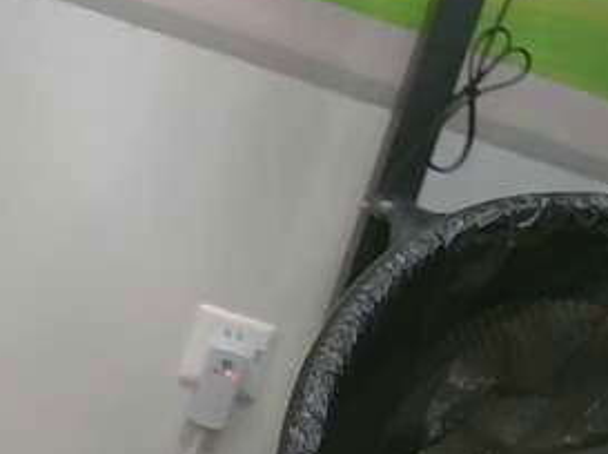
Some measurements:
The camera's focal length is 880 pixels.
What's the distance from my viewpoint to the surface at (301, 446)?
179 mm
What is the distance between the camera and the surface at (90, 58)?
910 mm
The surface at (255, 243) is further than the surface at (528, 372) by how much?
674 mm
